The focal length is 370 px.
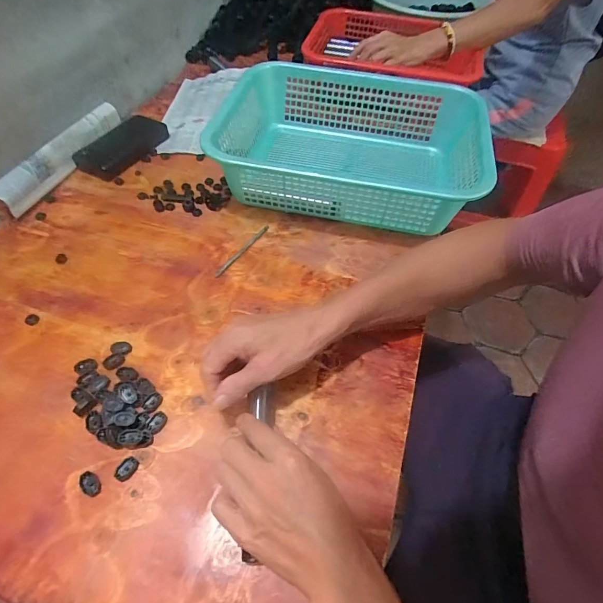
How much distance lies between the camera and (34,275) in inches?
18.69

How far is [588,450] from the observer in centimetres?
29.1

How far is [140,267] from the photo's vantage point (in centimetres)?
48.8

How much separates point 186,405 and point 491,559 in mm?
386

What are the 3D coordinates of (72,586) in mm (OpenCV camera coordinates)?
(-186, 232, 291)

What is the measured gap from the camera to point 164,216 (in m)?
0.544

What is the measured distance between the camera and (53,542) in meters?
0.307

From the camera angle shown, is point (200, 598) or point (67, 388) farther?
point (67, 388)

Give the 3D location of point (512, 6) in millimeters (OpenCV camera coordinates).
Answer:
(374, -523, 666)

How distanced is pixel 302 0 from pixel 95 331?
89.2 centimetres

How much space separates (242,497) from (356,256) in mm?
340

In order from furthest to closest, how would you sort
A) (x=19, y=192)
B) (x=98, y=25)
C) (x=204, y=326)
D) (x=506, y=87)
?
(x=506, y=87), (x=98, y=25), (x=19, y=192), (x=204, y=326)

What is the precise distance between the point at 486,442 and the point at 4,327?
23.74 inches

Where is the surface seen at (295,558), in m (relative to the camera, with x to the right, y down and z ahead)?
(-0.005, 0.190, 0.267)

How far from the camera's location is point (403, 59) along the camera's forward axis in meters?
0.670

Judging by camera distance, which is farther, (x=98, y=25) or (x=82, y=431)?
(x=98, y=25)

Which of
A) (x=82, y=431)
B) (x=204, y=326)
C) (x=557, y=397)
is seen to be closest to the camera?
(x=557, y=397)

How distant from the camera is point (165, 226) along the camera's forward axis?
534 millimetres

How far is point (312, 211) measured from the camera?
1.760 feet

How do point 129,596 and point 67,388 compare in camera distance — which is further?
point 67,388

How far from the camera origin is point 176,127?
66.6cm

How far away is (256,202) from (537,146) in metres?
0.936

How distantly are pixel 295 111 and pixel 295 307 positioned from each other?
1.311ft
